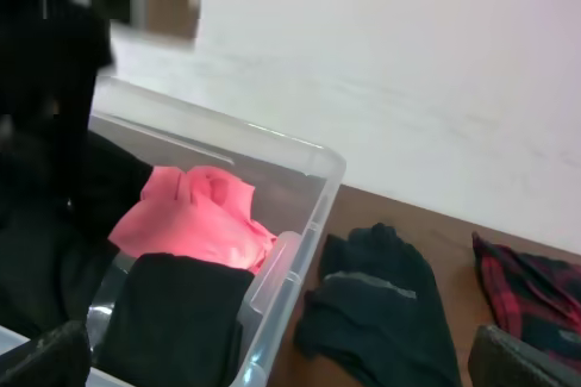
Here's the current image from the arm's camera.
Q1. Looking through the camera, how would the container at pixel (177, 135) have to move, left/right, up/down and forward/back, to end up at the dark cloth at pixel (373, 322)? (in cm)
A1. 17.8 cm to the right, then 16.7 cm down, then 7.7 cm back

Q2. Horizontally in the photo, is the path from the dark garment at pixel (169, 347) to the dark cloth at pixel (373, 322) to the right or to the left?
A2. Right

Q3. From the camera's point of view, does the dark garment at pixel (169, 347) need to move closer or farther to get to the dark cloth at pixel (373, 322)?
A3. Farther

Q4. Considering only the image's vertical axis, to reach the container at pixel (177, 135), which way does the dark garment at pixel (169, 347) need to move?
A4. Up

